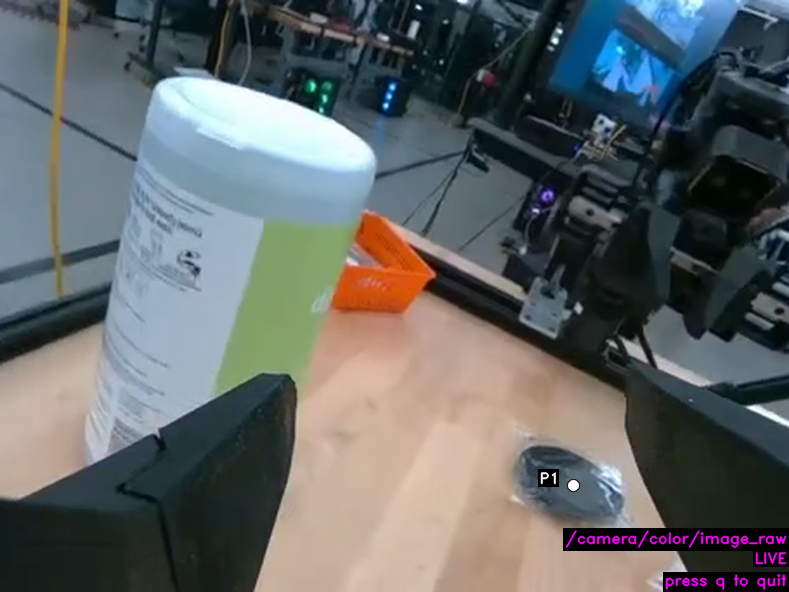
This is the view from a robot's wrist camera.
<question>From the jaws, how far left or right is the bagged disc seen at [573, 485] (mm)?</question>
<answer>That's 125 mm right.</answer>
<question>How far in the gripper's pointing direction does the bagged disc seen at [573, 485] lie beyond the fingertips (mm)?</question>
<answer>Estimated 280 mm.</answer>
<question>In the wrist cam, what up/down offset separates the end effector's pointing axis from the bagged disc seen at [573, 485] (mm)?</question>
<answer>I'd say 256 mm down.</answer>
